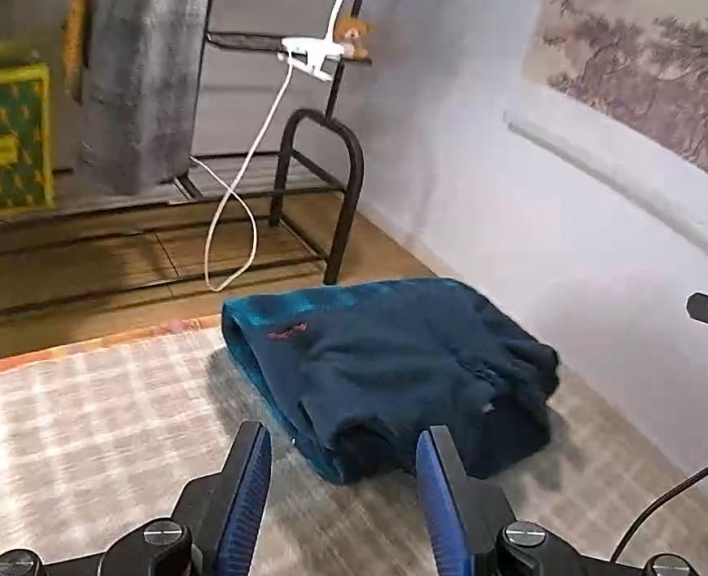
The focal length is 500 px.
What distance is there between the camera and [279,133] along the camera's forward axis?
4.862 feet

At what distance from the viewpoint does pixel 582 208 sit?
104.1cm

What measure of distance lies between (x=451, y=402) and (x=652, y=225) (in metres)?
0.75

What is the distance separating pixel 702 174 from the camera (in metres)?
0.78

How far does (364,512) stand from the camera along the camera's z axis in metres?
0.38

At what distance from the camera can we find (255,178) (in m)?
1.34

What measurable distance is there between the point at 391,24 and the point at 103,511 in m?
1.55

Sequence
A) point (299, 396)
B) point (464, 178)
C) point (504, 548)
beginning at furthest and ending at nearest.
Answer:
point (464, 178) → point (299, 396) → point (504, 548)

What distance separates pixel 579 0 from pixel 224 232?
3.563 feet

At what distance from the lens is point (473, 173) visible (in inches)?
51.22

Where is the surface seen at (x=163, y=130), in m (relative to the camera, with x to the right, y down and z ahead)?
(-0.317, -0.268, 0.781)

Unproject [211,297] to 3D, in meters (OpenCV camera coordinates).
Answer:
(-0.326, 0.020, 1.126)

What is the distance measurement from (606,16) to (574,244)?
0.52m

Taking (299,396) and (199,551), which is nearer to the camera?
(199,551)

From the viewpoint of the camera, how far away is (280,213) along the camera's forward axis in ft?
4.75

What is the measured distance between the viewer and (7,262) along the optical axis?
1.00 meters

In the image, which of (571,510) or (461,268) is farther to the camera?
(461,268)

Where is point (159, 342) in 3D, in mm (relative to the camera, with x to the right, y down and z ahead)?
(-202, 55, 496)

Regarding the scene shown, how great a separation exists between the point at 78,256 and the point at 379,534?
3.453 feet

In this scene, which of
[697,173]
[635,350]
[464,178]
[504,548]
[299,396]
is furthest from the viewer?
[464,178]

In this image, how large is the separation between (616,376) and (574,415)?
569 millimetres

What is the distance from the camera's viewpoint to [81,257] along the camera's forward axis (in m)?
1.10
